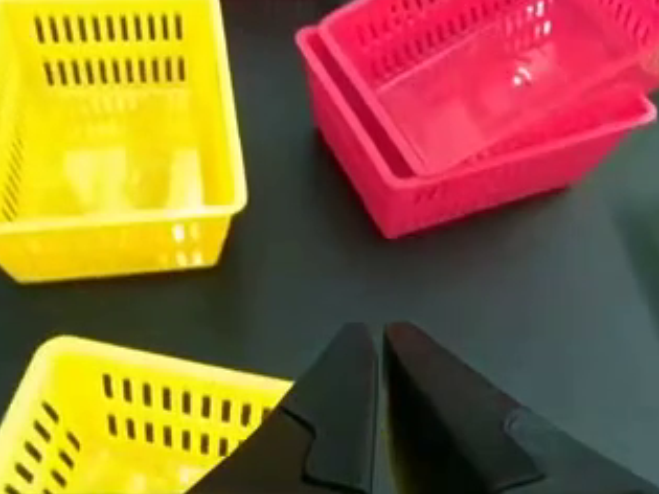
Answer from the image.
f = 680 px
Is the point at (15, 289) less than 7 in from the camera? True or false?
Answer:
False
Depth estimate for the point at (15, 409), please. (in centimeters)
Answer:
Approximately 21.1 cm
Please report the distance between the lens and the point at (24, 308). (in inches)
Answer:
Approximately 11.5 in
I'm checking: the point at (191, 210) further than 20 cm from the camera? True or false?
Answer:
True
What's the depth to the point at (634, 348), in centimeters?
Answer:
Approximately 31.5 cm
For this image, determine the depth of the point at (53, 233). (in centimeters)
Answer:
Approximately 25.8 cm
